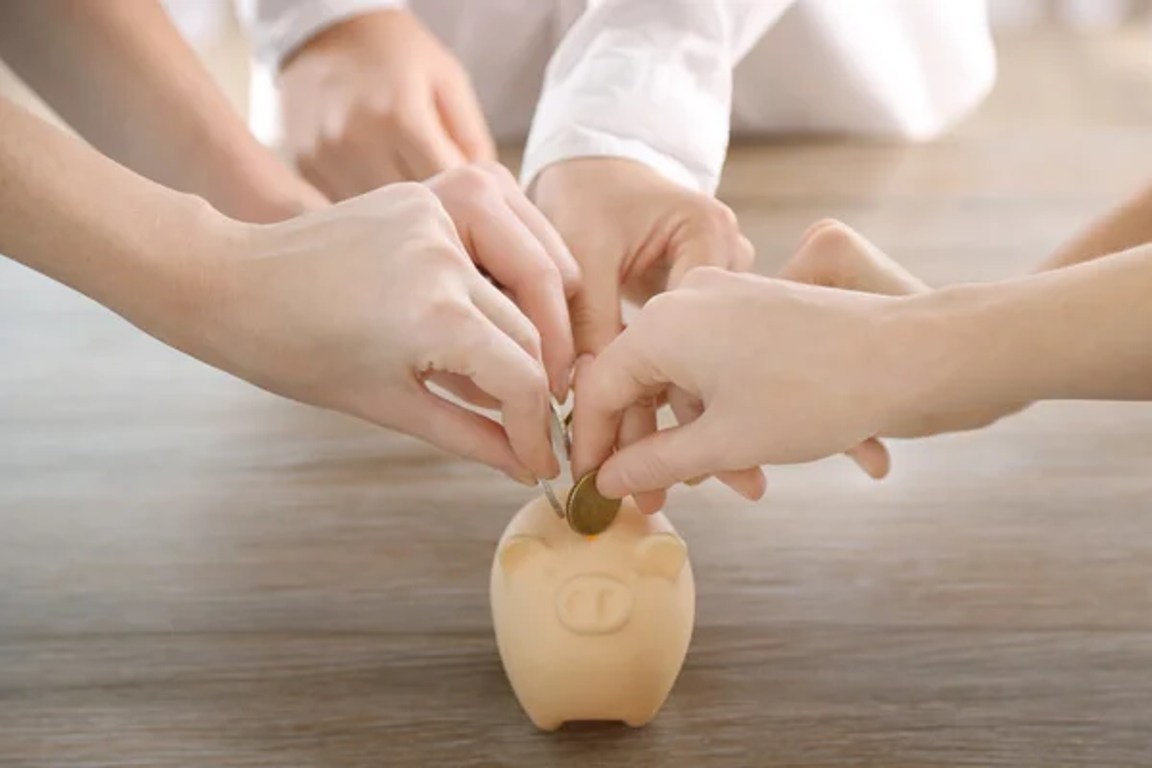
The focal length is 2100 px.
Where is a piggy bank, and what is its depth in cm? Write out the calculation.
Location: (592, 615)
Endpoints: (565, 490), (601, 719)
Size in the image = sqrt((601 - 565)^2 + (719 - 490)^2) = 232 px
Physical size: about 8.8 cm
Distance from the camera = focal length * physical size / size in the image = 2100 * 8.8 / 232 = 79.7 cm
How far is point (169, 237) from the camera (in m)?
0.795
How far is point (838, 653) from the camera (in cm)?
83.7
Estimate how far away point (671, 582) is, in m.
0.800
